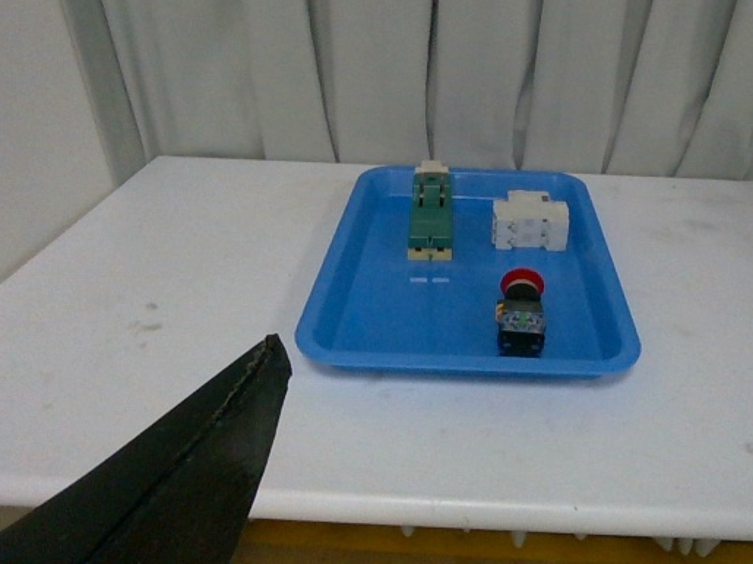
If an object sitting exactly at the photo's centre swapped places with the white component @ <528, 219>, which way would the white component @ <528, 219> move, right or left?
left

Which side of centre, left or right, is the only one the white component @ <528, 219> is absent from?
left

